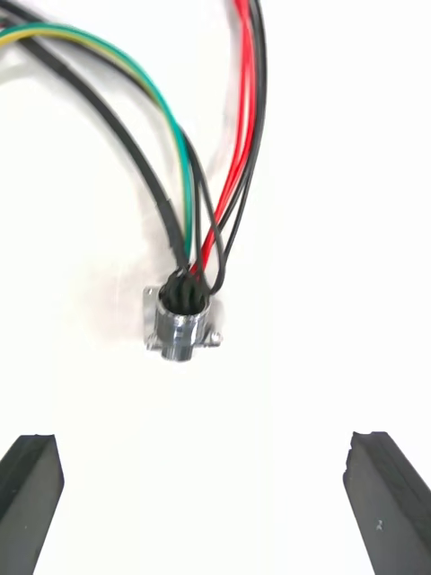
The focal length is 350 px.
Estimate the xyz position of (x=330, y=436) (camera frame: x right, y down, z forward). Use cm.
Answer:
(6.7, 8.5, 19.8)

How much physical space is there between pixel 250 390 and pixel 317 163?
11.7 cm

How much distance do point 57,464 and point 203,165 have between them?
12.0 centimetres

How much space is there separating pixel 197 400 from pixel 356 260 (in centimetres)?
10.8

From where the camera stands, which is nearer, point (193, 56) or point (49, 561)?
point (193, 56)

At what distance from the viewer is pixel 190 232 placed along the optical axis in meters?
0.147

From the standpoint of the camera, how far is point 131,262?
0.536ft

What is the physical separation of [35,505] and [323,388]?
144mm

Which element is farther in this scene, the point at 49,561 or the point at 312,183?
the point at 49,561

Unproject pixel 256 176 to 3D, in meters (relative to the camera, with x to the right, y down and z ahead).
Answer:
(0.019, -0.046, 0.149)

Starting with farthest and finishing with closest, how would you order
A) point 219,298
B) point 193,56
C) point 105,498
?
point 105,498
point 219,298
point 193,56

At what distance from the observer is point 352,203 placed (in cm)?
15.3

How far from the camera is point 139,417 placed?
7.68 inches

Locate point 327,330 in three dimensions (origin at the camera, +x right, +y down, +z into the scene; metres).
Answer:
(0.057, 0.022, 0.175)

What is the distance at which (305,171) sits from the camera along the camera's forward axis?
0.148 m

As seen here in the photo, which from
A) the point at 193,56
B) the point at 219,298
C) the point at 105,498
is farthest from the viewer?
the point at 105,498

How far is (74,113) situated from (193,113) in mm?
48

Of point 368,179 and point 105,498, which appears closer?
point 368,179

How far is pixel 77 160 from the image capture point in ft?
0.485

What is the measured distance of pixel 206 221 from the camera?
0.154 metres

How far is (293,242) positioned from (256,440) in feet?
0.381

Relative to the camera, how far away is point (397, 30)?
13.0 centimetres

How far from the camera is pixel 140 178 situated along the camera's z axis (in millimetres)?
150
